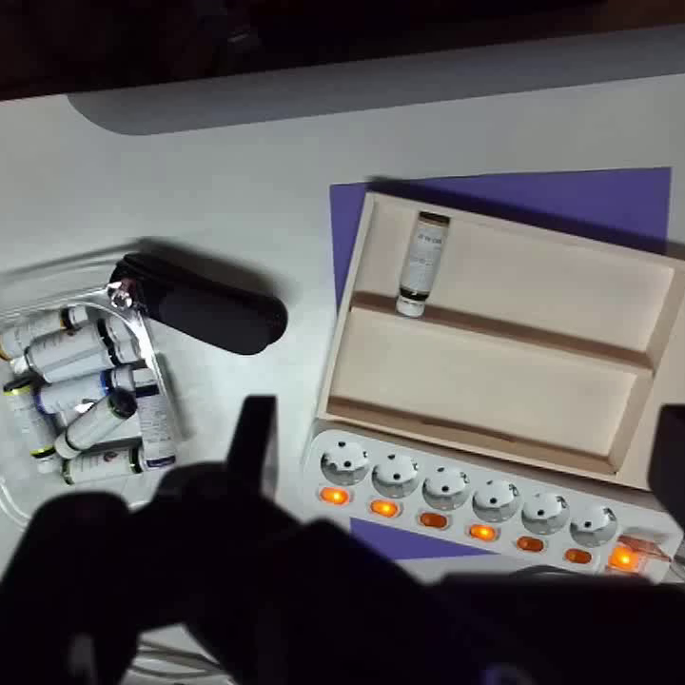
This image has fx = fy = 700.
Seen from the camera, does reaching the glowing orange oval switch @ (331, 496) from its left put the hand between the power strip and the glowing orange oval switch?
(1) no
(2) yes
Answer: 1
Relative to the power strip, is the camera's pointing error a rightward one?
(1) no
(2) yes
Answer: 1
